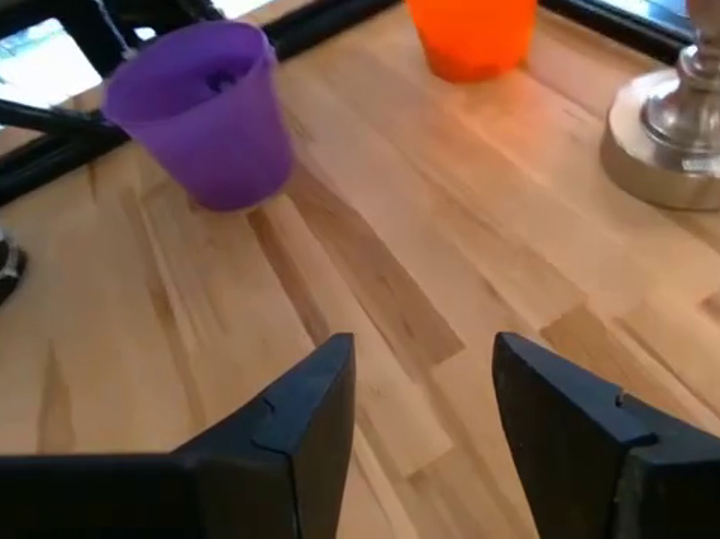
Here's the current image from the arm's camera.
Operator: What is the distance between the surface at (x=302, y=185) and the surface at (x=191, y=275), measured point to point?
Robot: 0.130 m
Operator: Compare the depth of the surface at (x=90, y=99) and the surface at (x=302, y=185); which is closer to the camera?
Robot: the surface at (x=302, y=185)
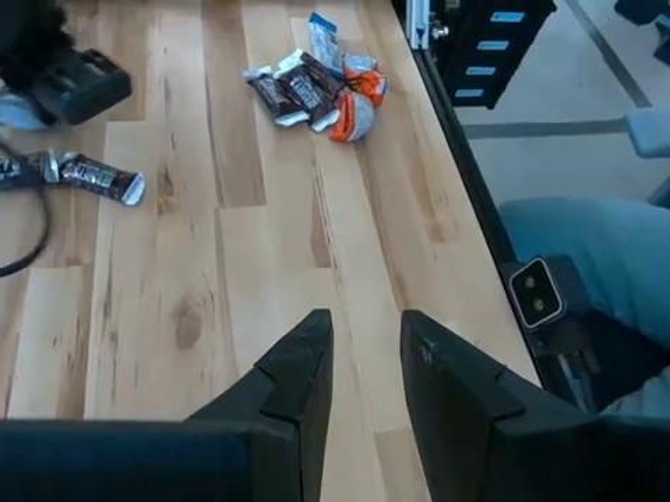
Operator: What is the distance between the surface at (x=505, y=424) and the surface at (x=564, y=476), measured point to point?
Robot: 0.013 m
Operator: Compare the depth of the surface at (x=461, y=314) and the surface at (x=457, y=56); which is closer to the camera?
Robot: the surface at (x=461, y=314)
